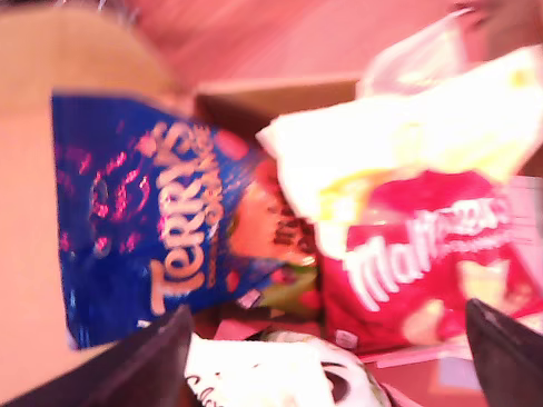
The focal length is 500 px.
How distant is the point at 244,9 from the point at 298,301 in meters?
0.244

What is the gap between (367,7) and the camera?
14.52 inches

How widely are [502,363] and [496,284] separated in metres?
0.115

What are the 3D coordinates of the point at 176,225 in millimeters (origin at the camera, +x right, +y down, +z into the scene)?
(-42, 10, 226)

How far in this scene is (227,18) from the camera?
0.391m

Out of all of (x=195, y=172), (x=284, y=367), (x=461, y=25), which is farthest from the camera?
(x=461, y=25)

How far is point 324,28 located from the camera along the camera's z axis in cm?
36.9

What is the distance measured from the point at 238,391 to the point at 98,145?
112mm

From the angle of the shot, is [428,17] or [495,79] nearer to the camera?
[495,79]

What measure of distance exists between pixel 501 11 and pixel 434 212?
21.7 centimetres

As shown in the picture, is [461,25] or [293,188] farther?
[461,25]

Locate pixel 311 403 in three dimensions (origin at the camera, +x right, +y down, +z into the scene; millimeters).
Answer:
(14, 73, 183)

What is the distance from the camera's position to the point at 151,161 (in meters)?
0.224

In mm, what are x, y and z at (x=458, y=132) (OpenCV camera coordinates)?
(79, -30, 208)

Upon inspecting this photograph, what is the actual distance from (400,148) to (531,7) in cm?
21.4

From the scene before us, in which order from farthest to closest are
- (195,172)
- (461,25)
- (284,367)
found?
(461,25) > (195,172) > (284,367)

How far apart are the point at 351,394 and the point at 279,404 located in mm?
28

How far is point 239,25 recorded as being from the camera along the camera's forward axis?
386 mm

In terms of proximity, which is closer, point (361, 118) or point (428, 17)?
point (361, 118)

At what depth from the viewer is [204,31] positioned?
0.390 metres

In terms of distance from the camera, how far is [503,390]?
106mm

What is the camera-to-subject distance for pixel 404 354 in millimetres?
268

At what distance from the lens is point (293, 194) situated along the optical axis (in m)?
0.214
